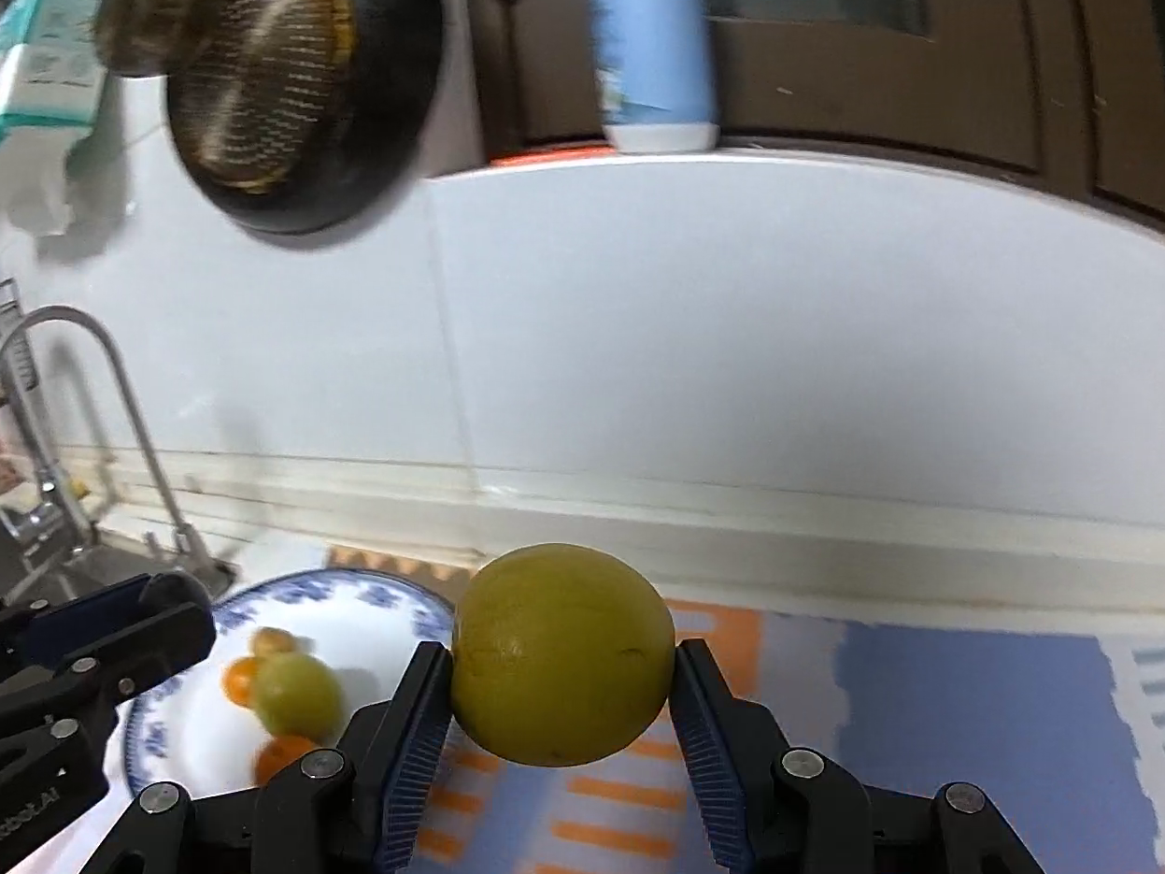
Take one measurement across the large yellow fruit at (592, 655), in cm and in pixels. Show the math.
True size ≈ 4.2 cm
Opposite edges: (453, 653), (673, 657)
Apparent size = √((673 − 453)² + (657 − 653)²) = 220 px
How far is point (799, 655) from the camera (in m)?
0.282
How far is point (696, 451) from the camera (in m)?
0.321
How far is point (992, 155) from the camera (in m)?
0.224
